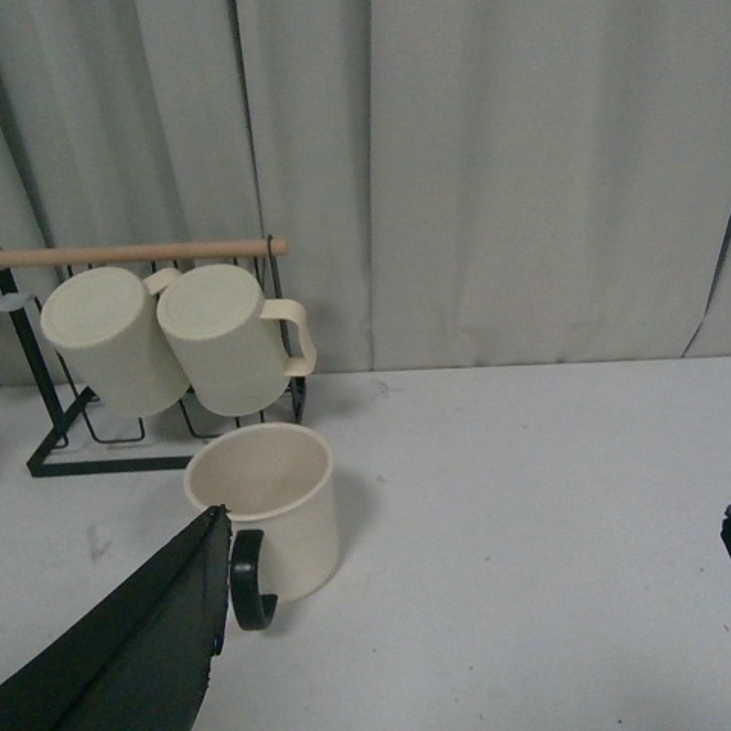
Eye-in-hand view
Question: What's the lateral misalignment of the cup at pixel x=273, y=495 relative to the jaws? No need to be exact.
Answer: Should be 11 centimeters to the left.

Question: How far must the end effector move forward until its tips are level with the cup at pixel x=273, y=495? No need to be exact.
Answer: The cup at pixel x=273, y=495: 27 centimeters.

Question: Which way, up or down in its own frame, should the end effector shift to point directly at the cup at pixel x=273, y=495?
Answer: It's down.

